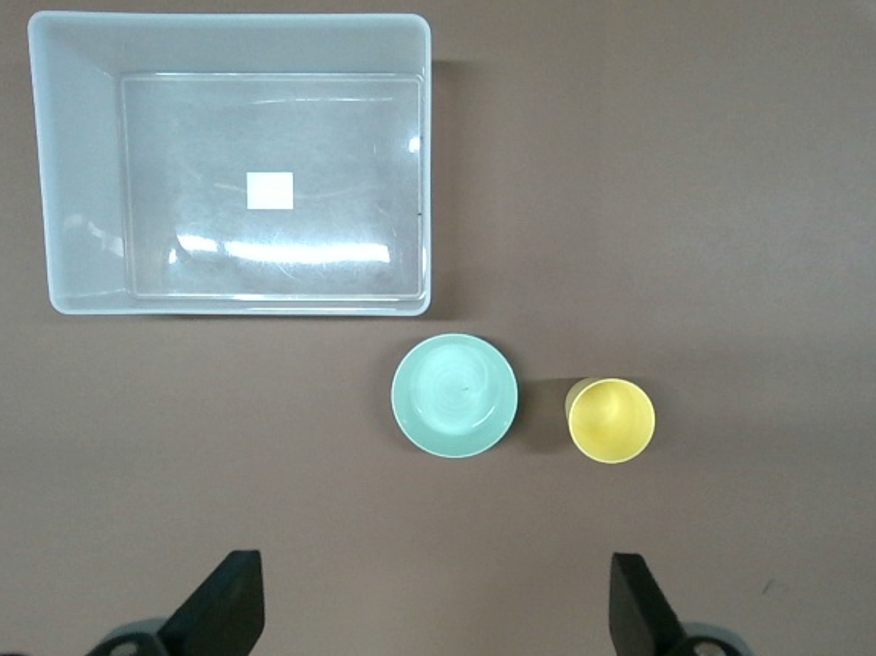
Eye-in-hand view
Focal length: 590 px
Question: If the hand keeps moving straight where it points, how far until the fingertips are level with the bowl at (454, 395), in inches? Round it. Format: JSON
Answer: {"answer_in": 17}

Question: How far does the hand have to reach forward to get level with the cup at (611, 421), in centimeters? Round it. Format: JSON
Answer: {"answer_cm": 40}

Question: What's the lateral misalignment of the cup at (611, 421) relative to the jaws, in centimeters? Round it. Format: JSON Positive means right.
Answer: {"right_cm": 14}

